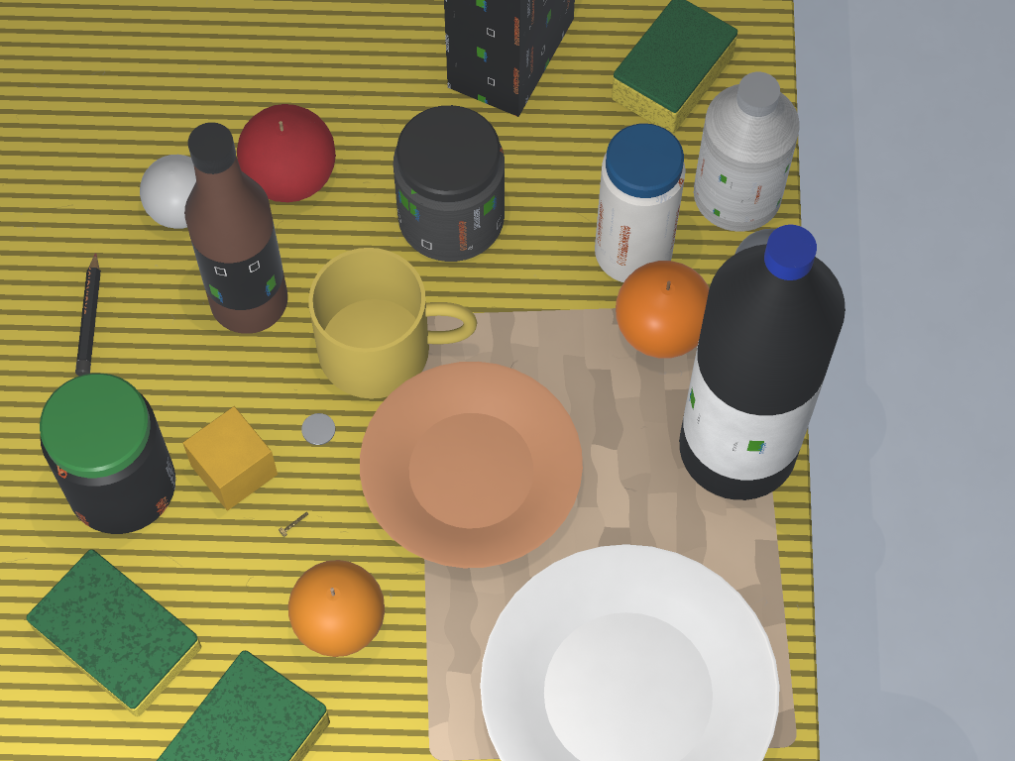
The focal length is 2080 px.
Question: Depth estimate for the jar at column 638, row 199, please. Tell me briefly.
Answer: Maybe 1.48 m.

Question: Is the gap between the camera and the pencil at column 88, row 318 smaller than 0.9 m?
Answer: nope

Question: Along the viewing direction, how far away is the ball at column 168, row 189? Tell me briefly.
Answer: It's about 1.57 m away.

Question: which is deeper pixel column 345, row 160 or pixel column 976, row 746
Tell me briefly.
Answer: It would be pixel column 976, row 746.

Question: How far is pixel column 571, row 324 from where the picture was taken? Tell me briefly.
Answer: 1.58 m, roughly.

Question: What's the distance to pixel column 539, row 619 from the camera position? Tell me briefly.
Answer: It's roughly 1.47 m from the lens.

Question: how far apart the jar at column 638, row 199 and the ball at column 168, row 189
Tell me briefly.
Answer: Just about 0.36 m.

